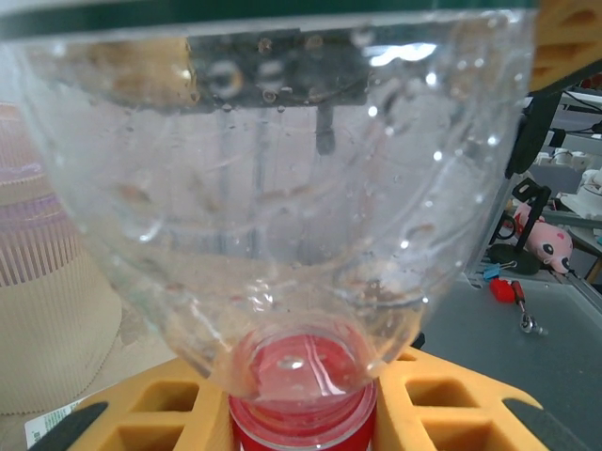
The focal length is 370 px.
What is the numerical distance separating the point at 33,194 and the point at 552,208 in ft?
4.454

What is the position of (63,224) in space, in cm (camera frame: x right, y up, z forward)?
(-22.0, -0.1, 34.3)

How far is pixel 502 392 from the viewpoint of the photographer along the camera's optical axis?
2.51 inches

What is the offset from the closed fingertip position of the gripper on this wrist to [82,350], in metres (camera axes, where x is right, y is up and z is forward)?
(-0.256, -0.118, 0.337)

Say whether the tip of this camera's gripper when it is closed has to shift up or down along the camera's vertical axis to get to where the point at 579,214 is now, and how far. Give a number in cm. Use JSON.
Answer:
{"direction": "up", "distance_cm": 6.0}

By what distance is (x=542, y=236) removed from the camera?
0.858 metres

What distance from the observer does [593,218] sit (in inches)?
42.83

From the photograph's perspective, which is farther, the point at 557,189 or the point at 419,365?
the point at 557,189

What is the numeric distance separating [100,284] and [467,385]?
461mm

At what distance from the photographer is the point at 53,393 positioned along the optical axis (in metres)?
0.421

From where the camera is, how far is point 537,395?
537mm

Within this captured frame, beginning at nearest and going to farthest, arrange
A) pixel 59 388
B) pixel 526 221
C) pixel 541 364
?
1. pixel 59 388
2. pixel 541 364
3. pixel 526 221

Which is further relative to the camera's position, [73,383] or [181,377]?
[73,383]

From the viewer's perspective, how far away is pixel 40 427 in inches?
14.67

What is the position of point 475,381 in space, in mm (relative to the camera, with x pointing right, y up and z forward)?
(33, -29, 67)

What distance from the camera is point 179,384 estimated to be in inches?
2.77

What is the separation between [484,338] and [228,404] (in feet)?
2.236

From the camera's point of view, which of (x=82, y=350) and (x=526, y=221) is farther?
(x=526, y=221)

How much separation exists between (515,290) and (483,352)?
0.198 m

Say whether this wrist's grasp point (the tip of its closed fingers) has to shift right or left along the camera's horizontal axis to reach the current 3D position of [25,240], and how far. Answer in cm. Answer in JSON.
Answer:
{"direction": "left", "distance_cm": 23.9}

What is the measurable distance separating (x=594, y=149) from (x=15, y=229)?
0.951 m

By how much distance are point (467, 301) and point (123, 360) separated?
0.612 m

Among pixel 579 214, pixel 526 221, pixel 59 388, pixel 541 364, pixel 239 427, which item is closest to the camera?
pixel 239 427

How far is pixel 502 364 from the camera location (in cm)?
58.5

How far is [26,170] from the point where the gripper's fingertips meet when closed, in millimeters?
311

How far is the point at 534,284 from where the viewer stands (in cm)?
79.0

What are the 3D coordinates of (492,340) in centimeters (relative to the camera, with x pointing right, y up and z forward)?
(33.8, -20.4, 63.0)
